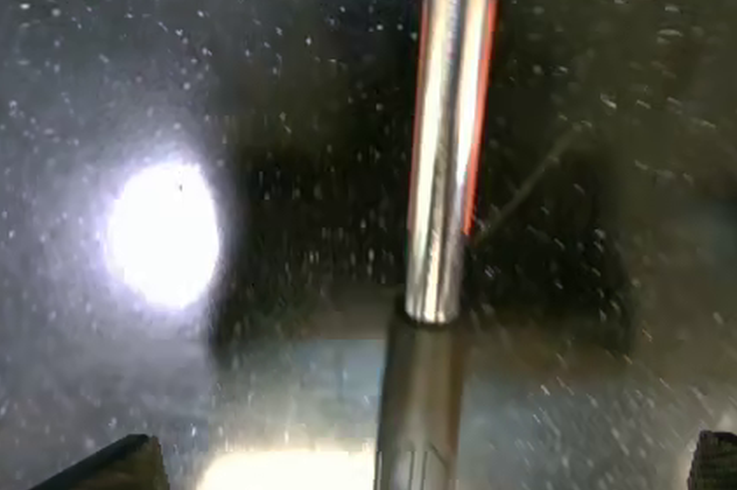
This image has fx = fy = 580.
[request] Work out how far the hammer at [449, 123] is from the camera's viewpoint. Tell me briefly.
[reply] Depth: 10.5 centimeters.
[request] What two moves in the plane normal to the approach direction would put the TCP in line with the hammer at [449, 123]? Tell me briefly.
[reply] Jog 0.3 centimeters right and 4.8 centimeters up.
